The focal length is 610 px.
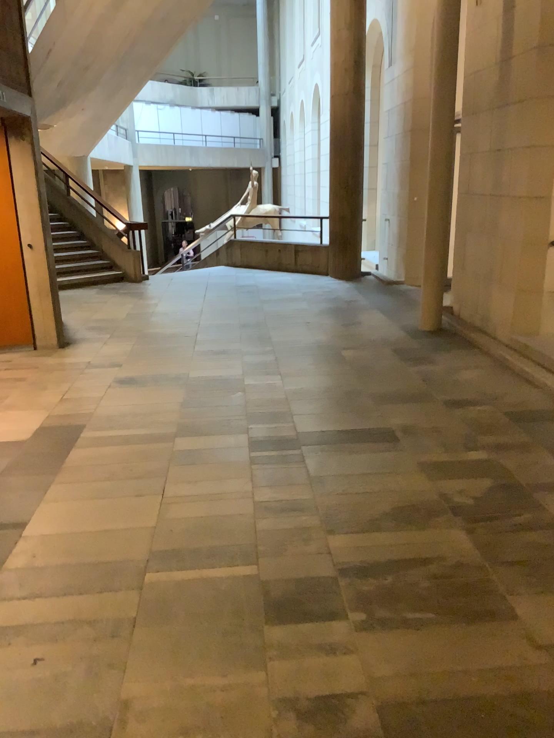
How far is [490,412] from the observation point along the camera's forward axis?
407cm

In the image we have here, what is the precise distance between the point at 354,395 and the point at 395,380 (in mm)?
443

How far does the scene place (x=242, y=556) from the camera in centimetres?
256

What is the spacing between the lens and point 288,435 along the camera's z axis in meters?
3.80

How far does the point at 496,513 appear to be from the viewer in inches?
112

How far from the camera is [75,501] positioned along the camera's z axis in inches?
120

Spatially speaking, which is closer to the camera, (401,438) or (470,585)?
(470,585)

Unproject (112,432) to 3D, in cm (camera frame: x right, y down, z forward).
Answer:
(-104, 45, 390)

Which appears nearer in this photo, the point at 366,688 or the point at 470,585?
the point at 366,688

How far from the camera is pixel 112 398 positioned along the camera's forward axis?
451 cm

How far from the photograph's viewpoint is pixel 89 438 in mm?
3822

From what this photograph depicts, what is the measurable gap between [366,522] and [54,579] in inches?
53.0

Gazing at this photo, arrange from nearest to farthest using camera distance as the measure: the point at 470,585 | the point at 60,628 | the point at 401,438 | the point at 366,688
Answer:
the point at 366,688 < the point at 60,628 < the point at 470,585 < the point at 401,438

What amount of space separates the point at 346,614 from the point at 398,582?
28cm

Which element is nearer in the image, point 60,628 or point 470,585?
point 60,628

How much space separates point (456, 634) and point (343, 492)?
41.9 inches

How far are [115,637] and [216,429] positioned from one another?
188 centimetres

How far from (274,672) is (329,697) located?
0.19 metres

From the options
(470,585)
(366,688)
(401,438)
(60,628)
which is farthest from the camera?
(401,438)

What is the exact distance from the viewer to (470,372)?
484 cm

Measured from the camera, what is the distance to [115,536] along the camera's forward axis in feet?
8.96

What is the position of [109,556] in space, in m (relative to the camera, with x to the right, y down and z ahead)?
(-0.70, 0.82, 2.58)

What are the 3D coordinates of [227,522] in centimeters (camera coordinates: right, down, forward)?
(-22, 74, 283)
